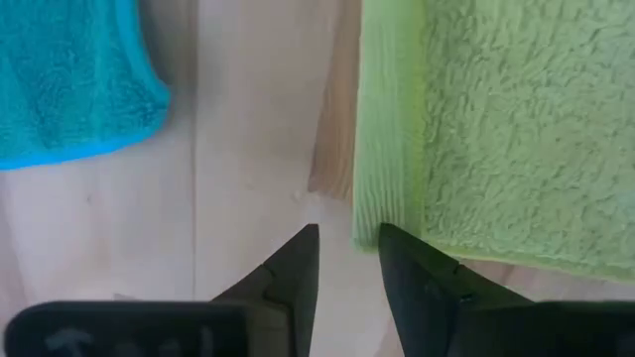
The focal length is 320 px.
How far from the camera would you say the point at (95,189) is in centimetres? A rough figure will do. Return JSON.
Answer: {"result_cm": 13}
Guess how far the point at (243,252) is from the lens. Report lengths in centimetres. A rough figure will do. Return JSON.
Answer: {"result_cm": 13}
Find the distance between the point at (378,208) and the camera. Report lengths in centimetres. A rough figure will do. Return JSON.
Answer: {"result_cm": 11}
